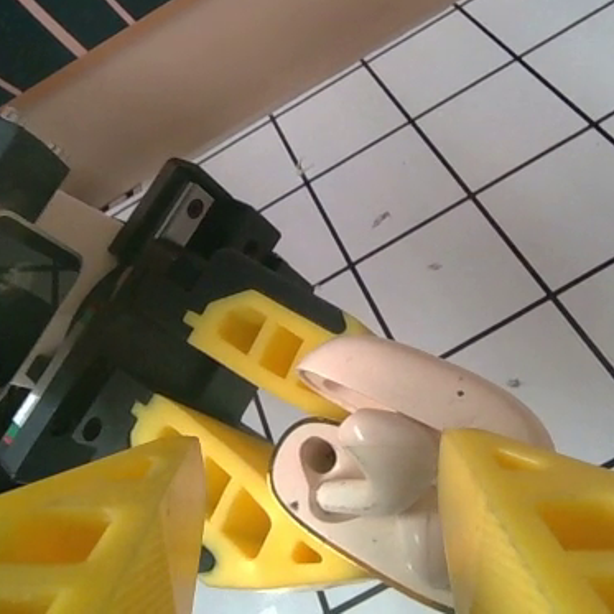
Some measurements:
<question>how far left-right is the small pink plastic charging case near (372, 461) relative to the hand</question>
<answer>1.0 cm right</answer>
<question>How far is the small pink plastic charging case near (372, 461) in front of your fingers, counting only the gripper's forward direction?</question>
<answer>1.7 cm</answer>
